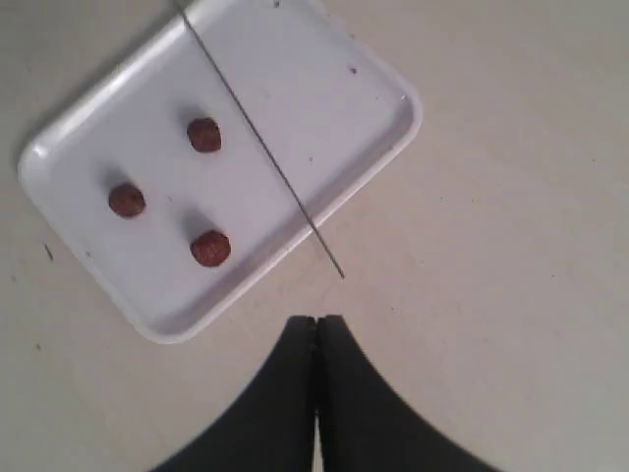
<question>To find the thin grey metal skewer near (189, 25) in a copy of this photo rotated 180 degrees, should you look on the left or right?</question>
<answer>Right</answer>
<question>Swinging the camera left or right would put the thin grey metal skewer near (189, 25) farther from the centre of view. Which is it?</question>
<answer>Right</answer>
